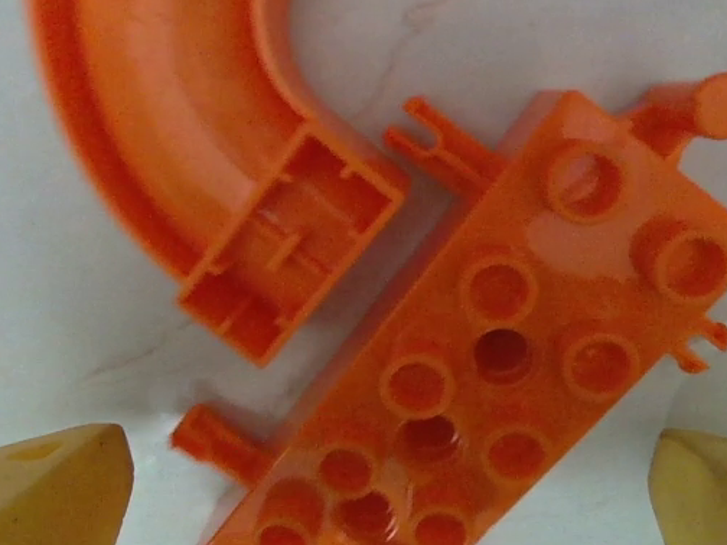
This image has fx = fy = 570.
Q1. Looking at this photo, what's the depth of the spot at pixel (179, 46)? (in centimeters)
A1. 7.4 centimeters.

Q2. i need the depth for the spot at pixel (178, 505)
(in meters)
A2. 0.111 meters.

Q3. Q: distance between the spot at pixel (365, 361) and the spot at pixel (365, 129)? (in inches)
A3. 1.4 inches.

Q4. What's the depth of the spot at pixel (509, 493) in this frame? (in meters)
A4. 0.078 meters.

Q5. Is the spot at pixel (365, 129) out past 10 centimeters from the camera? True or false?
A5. False.

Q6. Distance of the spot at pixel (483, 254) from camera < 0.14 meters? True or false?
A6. True.

